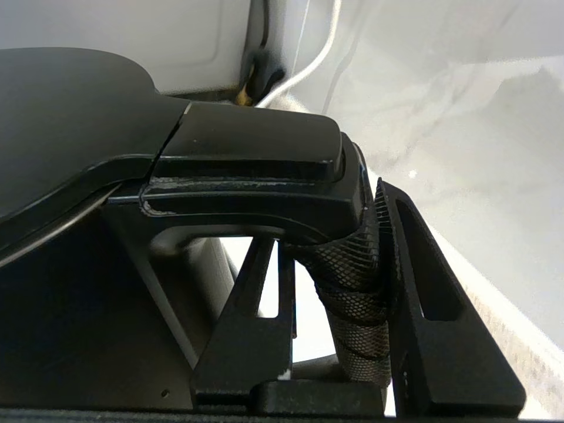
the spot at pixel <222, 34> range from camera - 49.2cm
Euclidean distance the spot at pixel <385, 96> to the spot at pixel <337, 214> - 35.0cm
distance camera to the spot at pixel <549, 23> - 25.2cm
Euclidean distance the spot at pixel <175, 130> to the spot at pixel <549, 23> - 29.0cm
